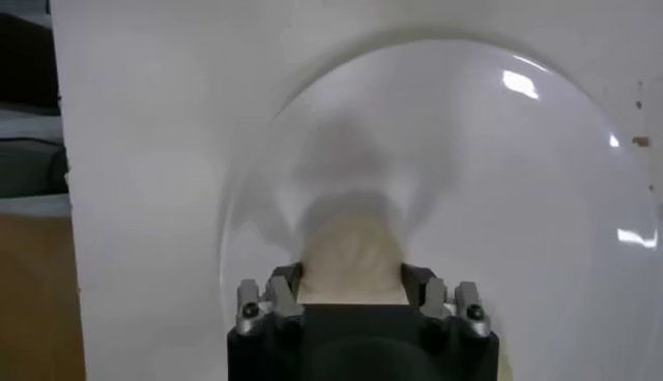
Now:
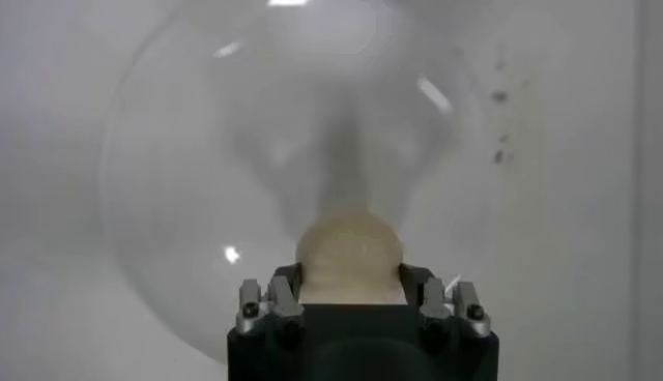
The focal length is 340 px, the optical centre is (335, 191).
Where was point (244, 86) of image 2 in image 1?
[360, 174]
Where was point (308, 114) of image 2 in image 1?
[427, 196]
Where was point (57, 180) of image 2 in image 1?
[174, 288]
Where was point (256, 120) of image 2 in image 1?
[373, 208]
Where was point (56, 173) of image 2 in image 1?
[172, 280]
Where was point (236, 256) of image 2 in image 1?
hidden
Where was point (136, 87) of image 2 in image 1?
[255, 190]
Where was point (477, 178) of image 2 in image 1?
[619, 251]
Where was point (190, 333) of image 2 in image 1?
out of view
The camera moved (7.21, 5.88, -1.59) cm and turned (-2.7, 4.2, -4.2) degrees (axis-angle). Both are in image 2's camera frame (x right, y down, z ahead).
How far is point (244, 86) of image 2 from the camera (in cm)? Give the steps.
Match in image 1: (360, 174)
Lens distortion: small
Without the rotation = (360, 174) rotated by (2.7, -4.2, 4.2) degrees = (337, 159)
Shift in x = 337 − 244 = 93 px
Pixels from centre = 337 − 335 = 2 px
Depth = (focal length × move right − pixels from centre × move ahead) / shift = (340 × 7.21 − 2 × (-1.59)) / 93 = (2451.4 − (-3.18)) / 93 = 2454.58 / 93 = 26.4 cm
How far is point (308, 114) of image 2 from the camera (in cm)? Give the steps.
Match in image 1: (427, 196)
Lens distortion: small
Without the rotation = (427, 196) rotated by (2.7, -4.2, 4.2) degrees = (401, 186)
Shift in x = 401 − 308 = 93 px
Pixels from centre = 401 − 335 = 66 px
Depth = (focal length × move right − pixels from centre × move ahead) / shift = (340 × 7.21 − 66 × (-1.59)) / 93 = (2451.4 − (-104.94)) / 93 = 2556.34 / 93 = 27.5 cm
